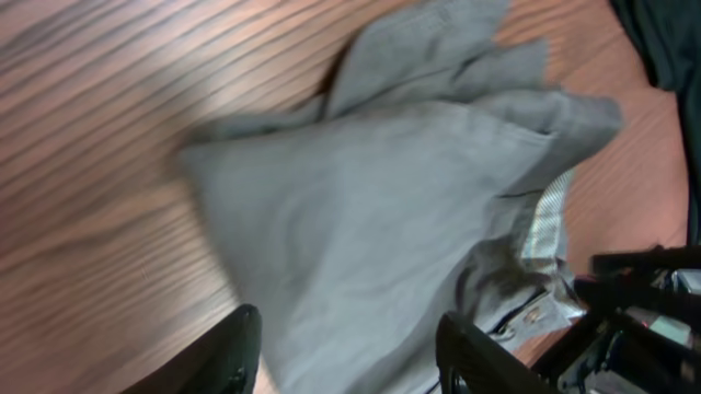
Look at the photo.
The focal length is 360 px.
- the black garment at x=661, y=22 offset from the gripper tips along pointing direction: 30.6 cm
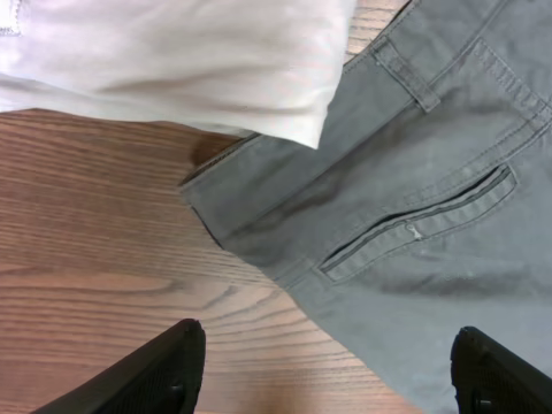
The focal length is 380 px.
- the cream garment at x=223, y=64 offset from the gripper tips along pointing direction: 10.9 cm
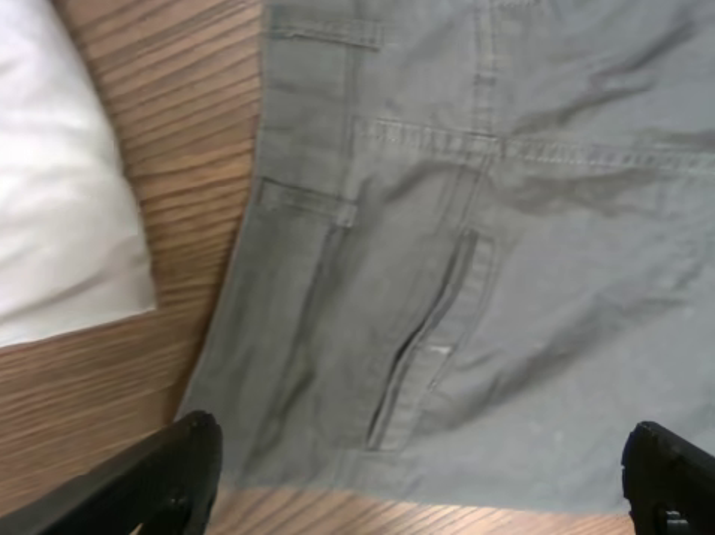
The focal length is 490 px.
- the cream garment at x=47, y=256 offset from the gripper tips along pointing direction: 8.7 cm
